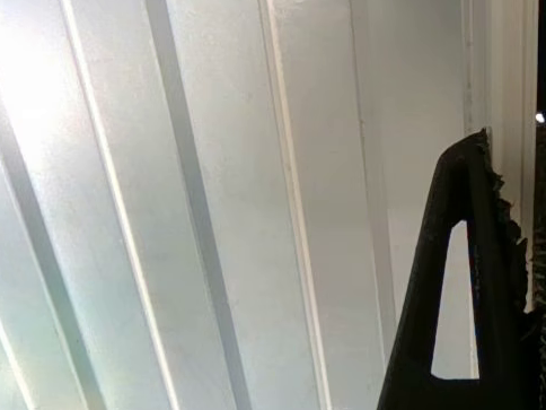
From the viewpoint of this photo, the ribbed translucent lid at pixel (109,114) is 0.180 m away.
The estimated depth of the spot at (41,247) from the camera is 0.203 m.
The Euclidean distance from the spot at (313,288) to the spot at (228,19) measures 0.070 m.
The depth of the spot at (45,225) is 0.199 m.
